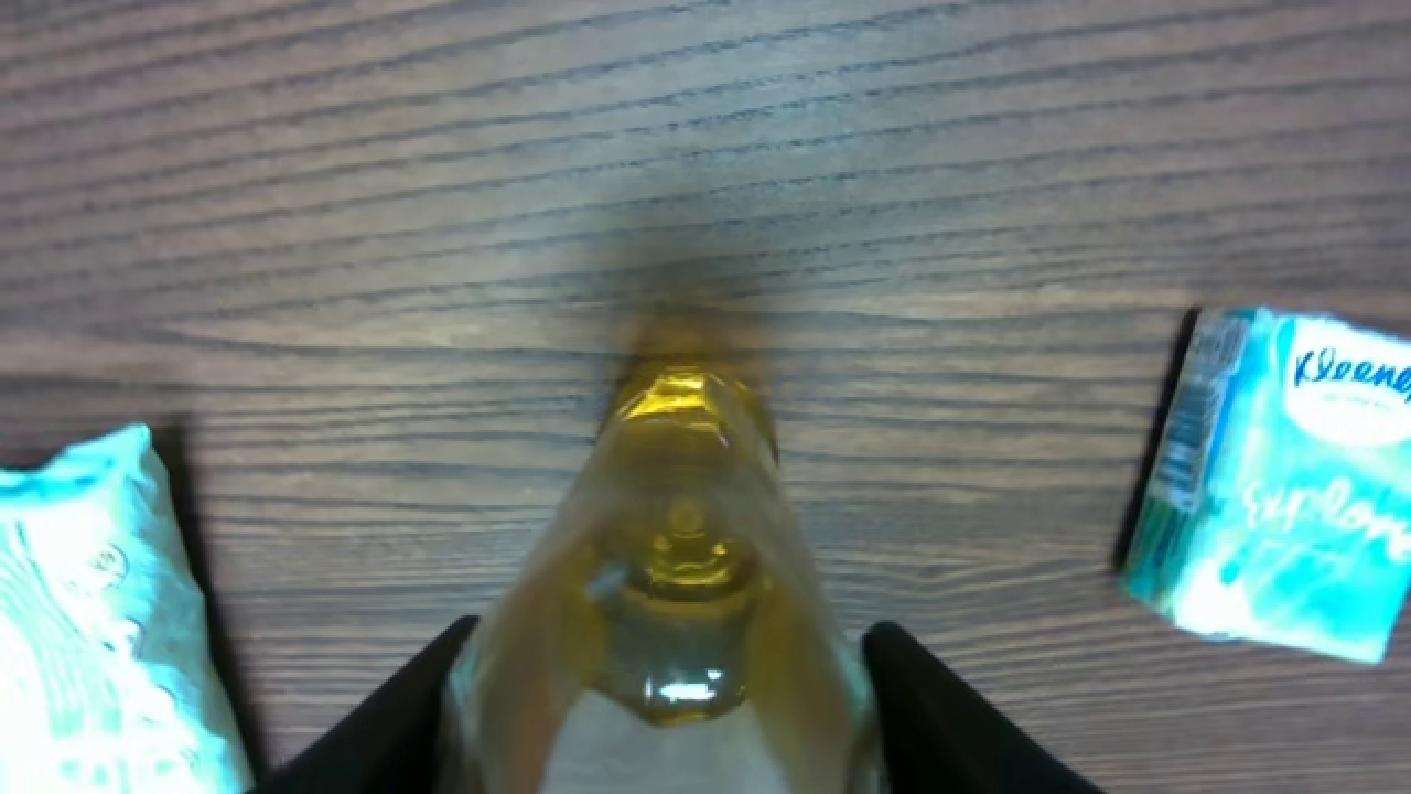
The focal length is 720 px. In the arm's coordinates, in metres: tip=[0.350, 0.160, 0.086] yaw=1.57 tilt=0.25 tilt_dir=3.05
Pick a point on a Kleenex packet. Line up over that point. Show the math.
Kleenex packet: at (1279, 519)
Going straight down, the gripper lands at: (697, 655)
Offset right in the image: about 0.134 m
Offset up in the image: about -0.005 m (measured in the arm's xy plane; from this camera angle, the point appears above the landing spot)
Image right, in the arm's axes = (cos(yaw), sin(yaw)) = (cos(1.57), sin(1.57)) = (0.001, 1.000)
Image up, in the arm's axes = (-sin(yaw), cos(yaw)) = (-1.000, 0.001)
Move = offset right * image right + offset up * image up = 0.134 * (0.001, 1.000) + (-0.005) * (-1.000, 0.001) = (0.005, 0.134) m
Goal = tip + move = (0.350, 0.160) + (0.005, 0.134) = (0.355, 0.294) m
Length of the move = sqrt(0.005^2 + 0.134^2) = 0.134 m
Lined up before the move (within 0.02 m)? 0.134 >= 0.02, so no
